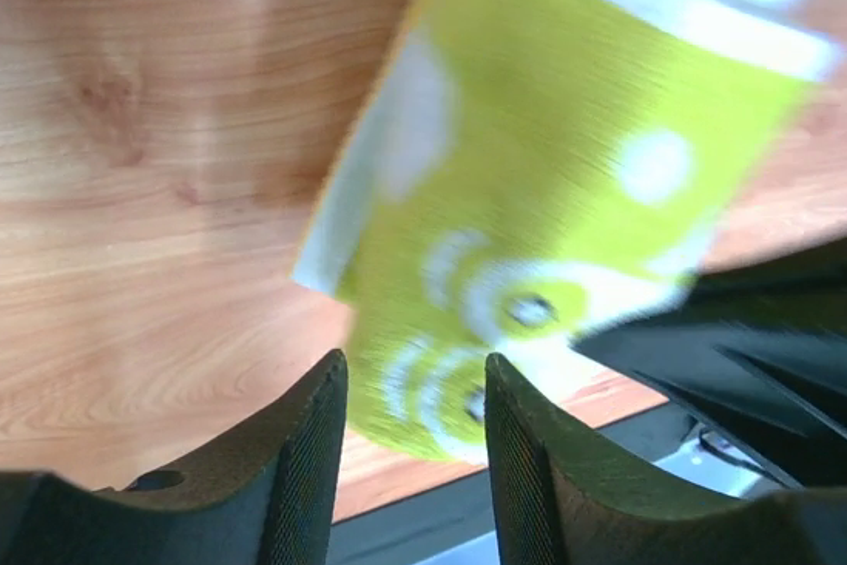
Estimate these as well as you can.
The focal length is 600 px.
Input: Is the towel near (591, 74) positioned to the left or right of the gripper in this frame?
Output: right
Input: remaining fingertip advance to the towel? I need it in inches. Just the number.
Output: 0.5
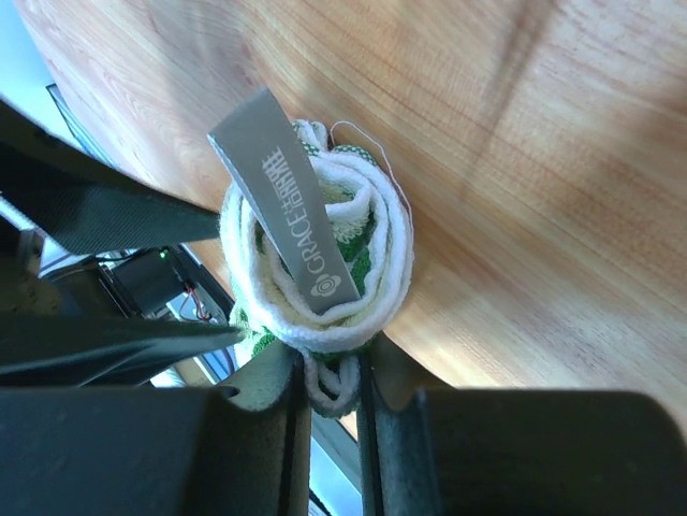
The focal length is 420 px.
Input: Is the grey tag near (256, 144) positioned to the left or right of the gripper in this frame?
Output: left
